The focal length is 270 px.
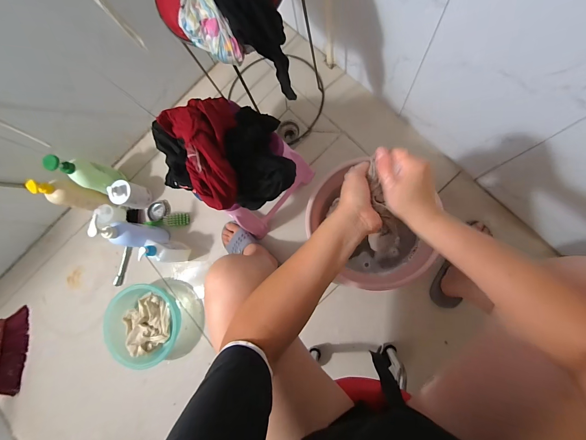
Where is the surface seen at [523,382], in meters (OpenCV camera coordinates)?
(0.299, 0.210, 0.348)

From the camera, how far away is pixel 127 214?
100.8 centimetres

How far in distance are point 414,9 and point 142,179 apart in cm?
107.0

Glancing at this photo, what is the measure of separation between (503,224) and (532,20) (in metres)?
0.60

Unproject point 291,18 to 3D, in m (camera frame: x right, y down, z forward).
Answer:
(-0.007, -0.750, 1.001)

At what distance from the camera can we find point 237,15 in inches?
18.45

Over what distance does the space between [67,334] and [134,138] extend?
0.82 metres

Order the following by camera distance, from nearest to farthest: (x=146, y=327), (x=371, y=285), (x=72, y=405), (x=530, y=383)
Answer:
1. (x=530, y=383)
2. (x=371, y=285)
3. (x=146, y=327)
4. (x=72, y=405)

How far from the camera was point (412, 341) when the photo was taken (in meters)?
0.84

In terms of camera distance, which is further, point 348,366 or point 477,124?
point 348,366

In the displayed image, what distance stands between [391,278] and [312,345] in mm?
325

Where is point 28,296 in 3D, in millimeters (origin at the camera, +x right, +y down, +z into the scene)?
(-1068, 309, 1085)

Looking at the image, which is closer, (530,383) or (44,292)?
(530,383)

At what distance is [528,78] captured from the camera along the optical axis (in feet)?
1.54

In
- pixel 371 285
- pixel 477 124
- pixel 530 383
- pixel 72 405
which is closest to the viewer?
pixel 530 383

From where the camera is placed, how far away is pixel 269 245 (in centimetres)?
93.3

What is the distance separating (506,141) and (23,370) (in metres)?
1.77

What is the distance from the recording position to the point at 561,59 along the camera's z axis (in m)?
0.41

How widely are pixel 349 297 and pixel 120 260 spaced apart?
0.88 m

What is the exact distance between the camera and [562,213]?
68.1 centimetres

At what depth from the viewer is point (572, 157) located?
554 millimetres

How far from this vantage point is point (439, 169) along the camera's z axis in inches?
34.09

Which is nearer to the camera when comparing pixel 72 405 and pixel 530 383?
pixel 530 383
